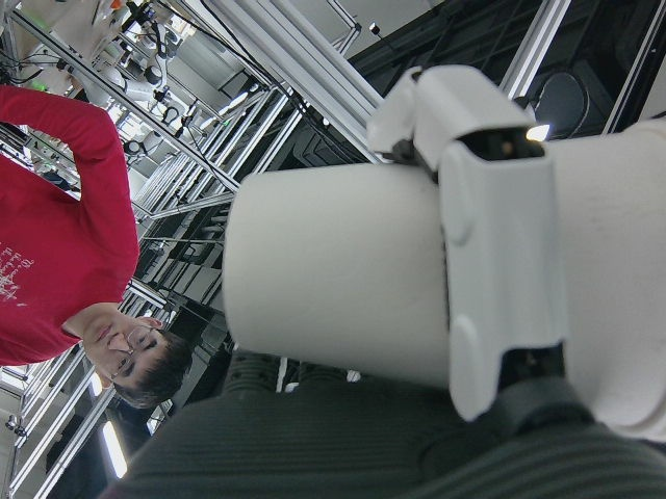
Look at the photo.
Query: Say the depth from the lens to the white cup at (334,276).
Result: approx. 4.1 inches
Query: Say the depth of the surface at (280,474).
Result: approx. 3.4 inches
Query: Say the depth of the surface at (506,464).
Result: approx. 2.8 inches
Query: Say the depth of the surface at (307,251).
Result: approx. 4.2 inches
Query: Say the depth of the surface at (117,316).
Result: approx. 43.8 inches
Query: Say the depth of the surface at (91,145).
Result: approx. 41.4 inches
